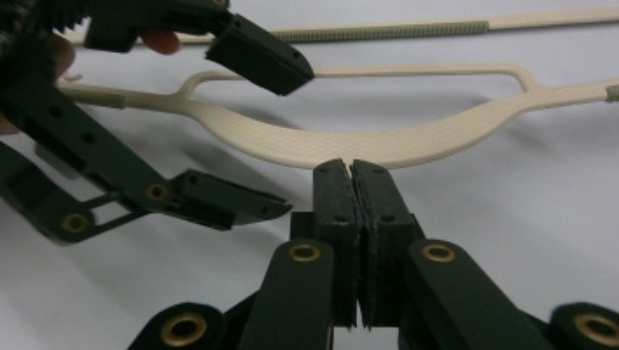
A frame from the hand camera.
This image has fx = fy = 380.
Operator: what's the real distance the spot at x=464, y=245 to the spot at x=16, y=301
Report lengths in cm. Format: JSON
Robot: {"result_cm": 18.9}
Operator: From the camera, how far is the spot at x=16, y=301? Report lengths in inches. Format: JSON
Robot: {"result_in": 6.4}
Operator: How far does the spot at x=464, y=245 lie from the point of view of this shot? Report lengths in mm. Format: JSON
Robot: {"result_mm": 151}
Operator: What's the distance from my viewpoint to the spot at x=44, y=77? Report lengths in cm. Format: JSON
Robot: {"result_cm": 10.5}
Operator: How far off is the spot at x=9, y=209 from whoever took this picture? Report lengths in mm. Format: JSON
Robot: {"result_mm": 186}
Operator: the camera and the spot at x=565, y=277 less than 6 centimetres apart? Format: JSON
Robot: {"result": false}
